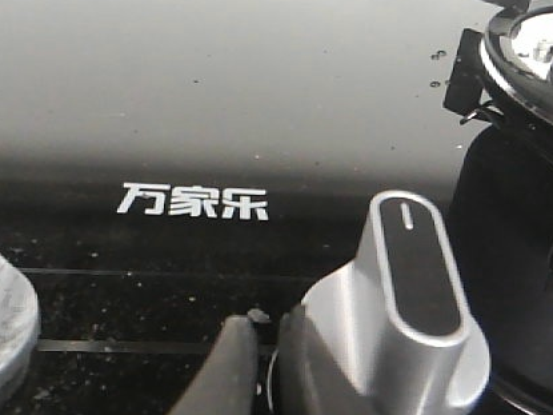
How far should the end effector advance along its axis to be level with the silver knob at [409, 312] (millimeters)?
~7 millimeters

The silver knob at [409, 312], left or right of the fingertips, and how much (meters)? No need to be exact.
Right: 0.03 meters

